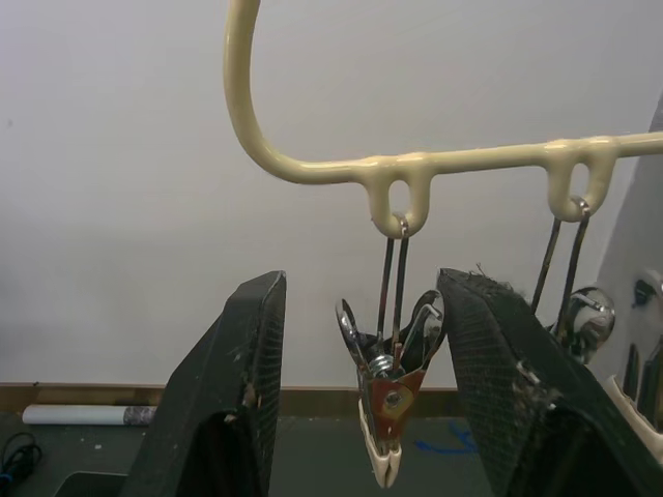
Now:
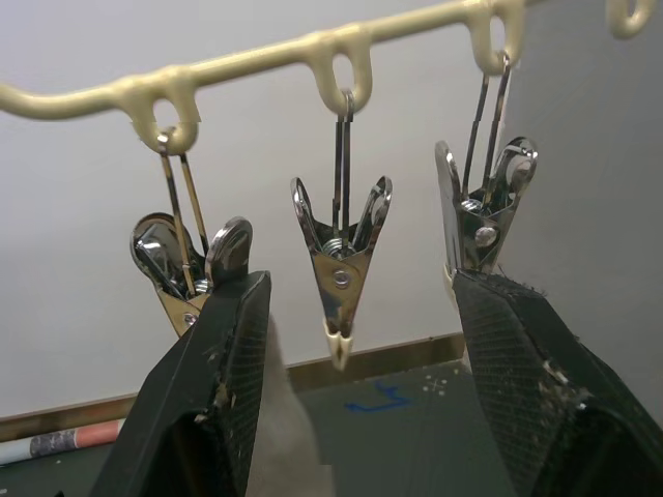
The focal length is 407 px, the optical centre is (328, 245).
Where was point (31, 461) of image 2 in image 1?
[123, 427]
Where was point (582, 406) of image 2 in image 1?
on the gripper
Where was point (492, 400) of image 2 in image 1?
on the gripper
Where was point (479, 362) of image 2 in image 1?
on the gripper
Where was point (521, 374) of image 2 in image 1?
on the gripper
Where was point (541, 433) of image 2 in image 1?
on the gripper
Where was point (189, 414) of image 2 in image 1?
on the gripper
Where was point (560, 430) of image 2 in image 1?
on the gripper
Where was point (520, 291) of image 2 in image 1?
on the gripper
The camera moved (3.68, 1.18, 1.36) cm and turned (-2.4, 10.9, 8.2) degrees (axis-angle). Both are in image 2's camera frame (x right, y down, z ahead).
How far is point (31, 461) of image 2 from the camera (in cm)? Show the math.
Same point in image 1: (123, 427)
Lens distortion: small
Without the rotation = (123, 427) rotated by (2.4, -10.9, -8.2) degrees = (52, 463)
Shift in x = 52 − 31 = 21 px
Pixels from centre = 52 − 328 = -276 px
Depth = (focal length × move right − pixels from centre × move ahead) ÷ shift = (407 × 3.68 − (-276) × 1.36) ÷ 21 = (1497.76 − (-375.36)) ÷ 21 = 1873.12 ÷ 21 = 89.2 cm
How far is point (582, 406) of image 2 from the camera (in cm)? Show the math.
Same point in image 1: it moves with the camera, so can't triangulate
Estimated depth ≈ 5.8 cm
